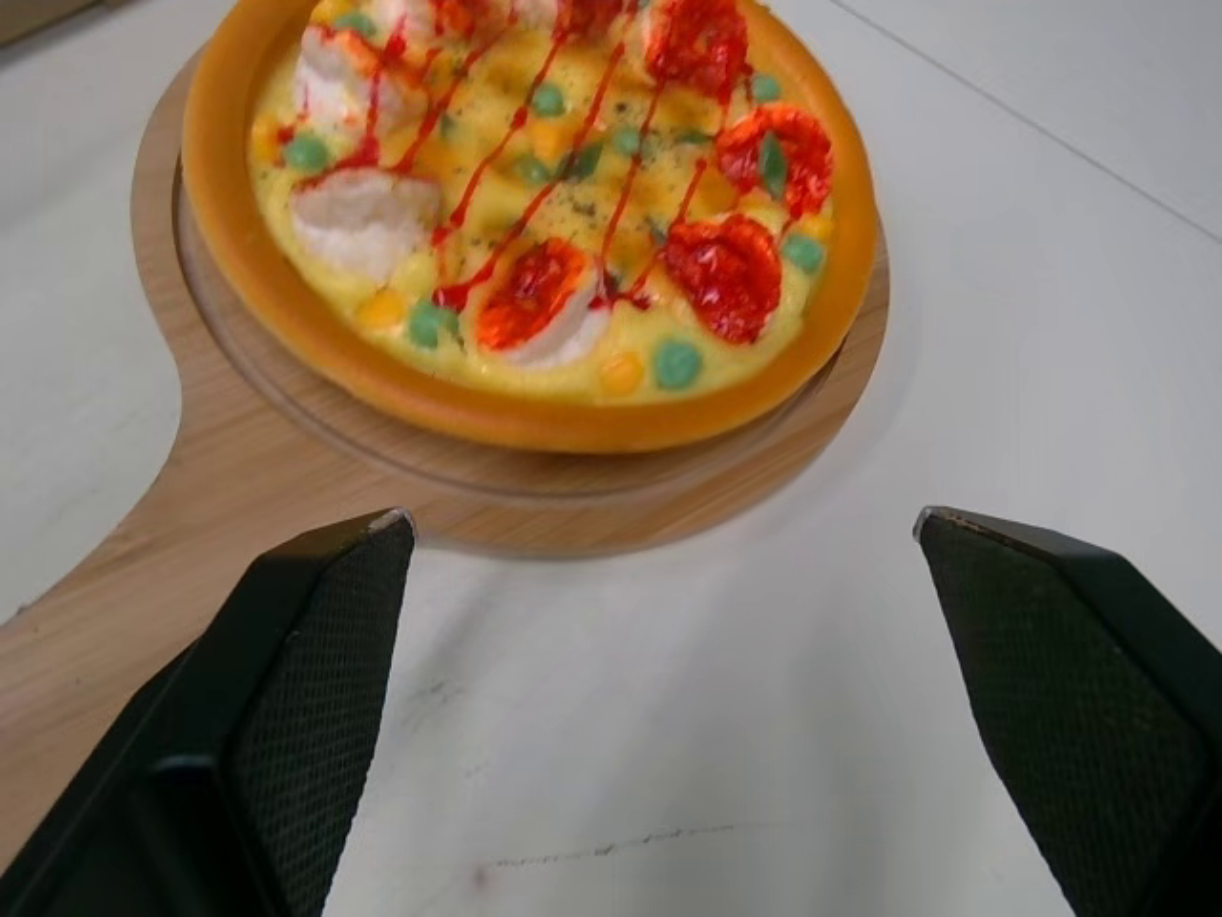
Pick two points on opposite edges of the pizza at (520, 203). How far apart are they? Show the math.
Physical size ≈ 13.7 cm
Opposite edges: (256, 203), (856, 203)
Size in the image = 856 - 256 = 600 px
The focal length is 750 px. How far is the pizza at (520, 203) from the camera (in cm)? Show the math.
Depth = focal length · physical size / size in the image = 750 · 13.7 / 600 = 17.1 cm
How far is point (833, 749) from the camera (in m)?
0.158
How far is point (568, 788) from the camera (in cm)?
14.6
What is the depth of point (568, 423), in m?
0.144
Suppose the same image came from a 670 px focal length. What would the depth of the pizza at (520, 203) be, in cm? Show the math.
Depth = focal length · physical size / size in the image = 670 · 13.7 / 600 = 15.3 cm
